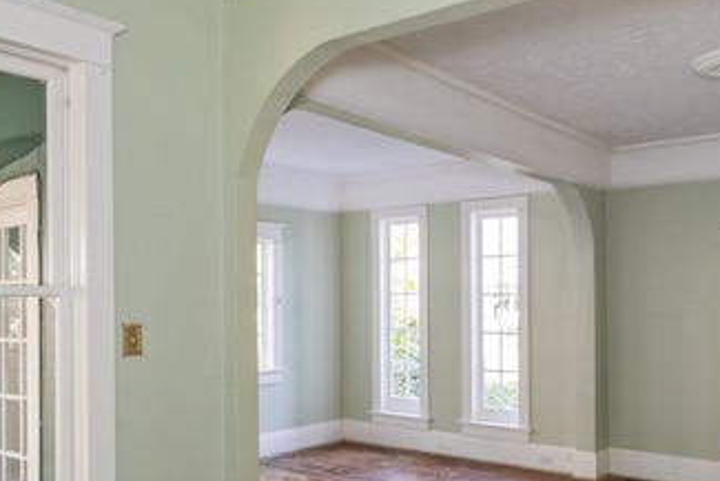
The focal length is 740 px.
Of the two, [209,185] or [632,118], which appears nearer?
[209,185]

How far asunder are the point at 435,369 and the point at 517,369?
2.76 feet

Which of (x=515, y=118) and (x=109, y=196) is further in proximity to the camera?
(x=515, y=118)

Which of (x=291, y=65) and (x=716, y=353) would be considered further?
(x=716, y=353)

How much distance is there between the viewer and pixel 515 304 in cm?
664

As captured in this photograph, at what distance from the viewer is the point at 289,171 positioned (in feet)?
23.8

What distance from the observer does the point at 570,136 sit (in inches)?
222

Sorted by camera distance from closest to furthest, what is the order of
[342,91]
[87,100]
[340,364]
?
[87,100] → [342,91] → [340,364]

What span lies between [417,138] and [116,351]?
7.30 feet

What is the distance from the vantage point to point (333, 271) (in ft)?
25.4

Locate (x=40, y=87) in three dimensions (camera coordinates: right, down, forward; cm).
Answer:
(-115, -54, 276)

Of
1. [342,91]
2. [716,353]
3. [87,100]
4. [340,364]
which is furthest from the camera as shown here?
[340,364]

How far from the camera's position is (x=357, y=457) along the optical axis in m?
6.81

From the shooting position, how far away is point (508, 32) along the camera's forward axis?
3613mm

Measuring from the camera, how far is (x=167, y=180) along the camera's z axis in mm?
2986

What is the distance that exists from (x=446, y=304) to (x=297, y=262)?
5.04 ft

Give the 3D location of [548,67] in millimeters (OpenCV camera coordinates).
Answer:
(1019, -919, 4117)

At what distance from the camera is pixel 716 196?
19.0ft

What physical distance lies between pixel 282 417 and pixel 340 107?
422 centimetres

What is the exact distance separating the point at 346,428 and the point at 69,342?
17.3ft

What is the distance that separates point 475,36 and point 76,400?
2449 mm

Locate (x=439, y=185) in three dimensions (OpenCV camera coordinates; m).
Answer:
(0.75, -0.50, 7.05)

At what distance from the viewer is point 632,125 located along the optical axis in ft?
17.7
